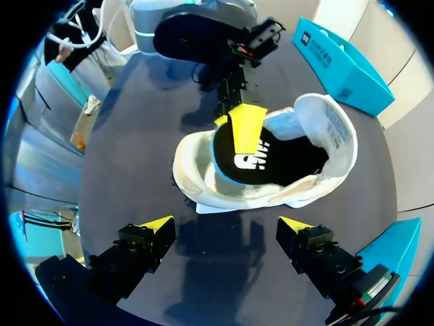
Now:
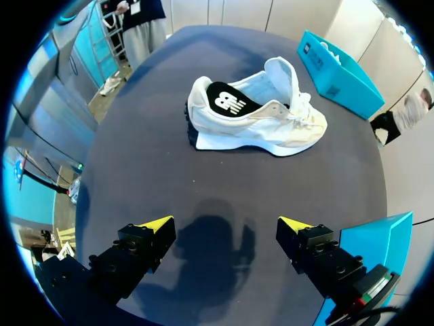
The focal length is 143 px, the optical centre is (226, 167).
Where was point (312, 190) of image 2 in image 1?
[332, 228]
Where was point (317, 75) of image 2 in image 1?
[324, 74]
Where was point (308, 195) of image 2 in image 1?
hidden
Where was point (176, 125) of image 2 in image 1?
[166, 181]
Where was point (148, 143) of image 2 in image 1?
[139, 209]
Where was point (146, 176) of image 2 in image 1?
hidden
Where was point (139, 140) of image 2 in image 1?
[127, 204]
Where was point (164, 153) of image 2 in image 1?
hidden
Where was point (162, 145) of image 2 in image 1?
[156, 212]
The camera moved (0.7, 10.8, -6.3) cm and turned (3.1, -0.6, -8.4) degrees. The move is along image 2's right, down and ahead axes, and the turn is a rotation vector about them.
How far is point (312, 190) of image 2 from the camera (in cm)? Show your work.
Same point in image 1: (332, 228)
Lens distortion: too large to triangulate
Depth by eye: about 25.2 cm
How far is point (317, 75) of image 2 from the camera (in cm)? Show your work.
Same point in image 1: (324, 74)
Lens distortion: too large to triangulate
Depth by eye: about 34.9 cm
